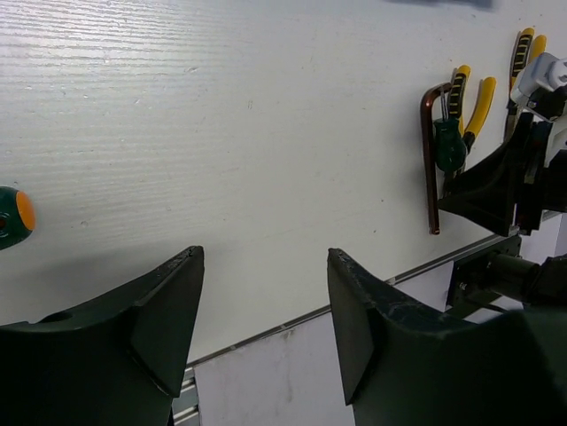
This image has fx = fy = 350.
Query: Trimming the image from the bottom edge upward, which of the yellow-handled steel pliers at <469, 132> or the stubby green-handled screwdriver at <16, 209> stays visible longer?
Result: the yellow-handled steel pliers
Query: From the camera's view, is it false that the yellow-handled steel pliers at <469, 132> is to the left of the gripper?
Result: yes
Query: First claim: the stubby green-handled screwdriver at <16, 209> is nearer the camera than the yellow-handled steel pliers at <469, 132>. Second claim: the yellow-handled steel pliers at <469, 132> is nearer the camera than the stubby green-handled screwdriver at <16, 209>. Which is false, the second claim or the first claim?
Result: the second claim
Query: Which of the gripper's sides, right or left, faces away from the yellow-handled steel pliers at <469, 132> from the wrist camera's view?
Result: left
